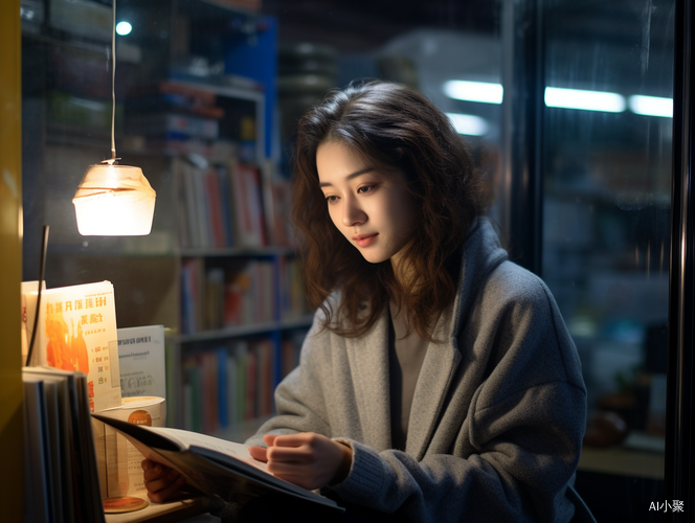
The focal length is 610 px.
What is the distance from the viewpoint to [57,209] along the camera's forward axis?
3.70 feet

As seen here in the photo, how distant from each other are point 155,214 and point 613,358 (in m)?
1.71

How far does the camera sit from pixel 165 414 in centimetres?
116

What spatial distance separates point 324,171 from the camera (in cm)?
117

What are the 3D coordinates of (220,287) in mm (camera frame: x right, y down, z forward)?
(-607, 122, 2902)

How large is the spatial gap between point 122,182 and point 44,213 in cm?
18

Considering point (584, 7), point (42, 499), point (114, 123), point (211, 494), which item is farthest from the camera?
point (584, 7)

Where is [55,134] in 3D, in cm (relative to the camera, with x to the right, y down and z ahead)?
(-56, -24, 117)

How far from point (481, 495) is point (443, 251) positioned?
1.47 ft

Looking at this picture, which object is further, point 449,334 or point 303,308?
point 303,308

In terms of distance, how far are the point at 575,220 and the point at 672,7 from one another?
759mm

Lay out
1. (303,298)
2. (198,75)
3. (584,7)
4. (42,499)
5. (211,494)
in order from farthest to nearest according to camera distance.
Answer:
(303,298) → (198,75) → (584,7) → (211,494) → (42,499)

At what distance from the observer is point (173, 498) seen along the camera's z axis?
103 centimetres

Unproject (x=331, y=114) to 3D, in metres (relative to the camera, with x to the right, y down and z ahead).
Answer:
(-0.03, -0.29, 1.19)

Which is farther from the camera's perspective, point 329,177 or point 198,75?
point 198,75

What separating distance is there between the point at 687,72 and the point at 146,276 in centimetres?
120

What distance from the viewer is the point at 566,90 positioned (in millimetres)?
1747

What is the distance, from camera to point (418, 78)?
389 cm

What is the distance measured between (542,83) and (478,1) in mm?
631

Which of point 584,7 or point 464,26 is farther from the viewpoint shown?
point 464,26

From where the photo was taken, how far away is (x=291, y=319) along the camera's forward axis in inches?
130

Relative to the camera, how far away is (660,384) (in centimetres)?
143

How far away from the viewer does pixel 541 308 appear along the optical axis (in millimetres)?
1122
